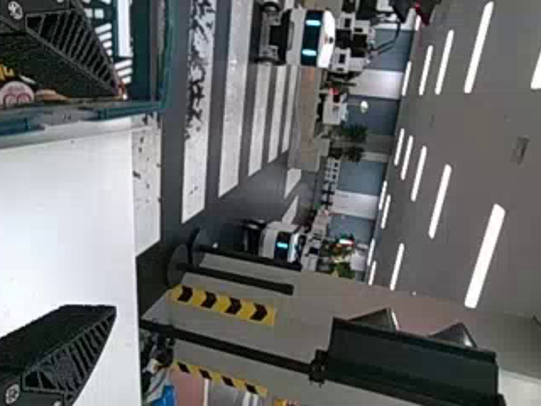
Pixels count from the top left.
The dark snack bag at <12, 92> — depth?
[A] 0.41 m
[B] 0.27 m
Answer:
B
distance from camera to the surface at <369, 173>?
[A] 15.16 m
[B] 28.71 m
Answer:
A
Can you measure the surface at <369, 173> to the dark snack bag at <12, 92>?
[A] 15.52 m
[B] 27.26 m
[C] 84.04 m
[D] 47.86 m
Answer:
A
Check whether the distance from the camera to the surface at <440, 102> is below 10 m.
[A] No
[B] Yes
Answer:
B
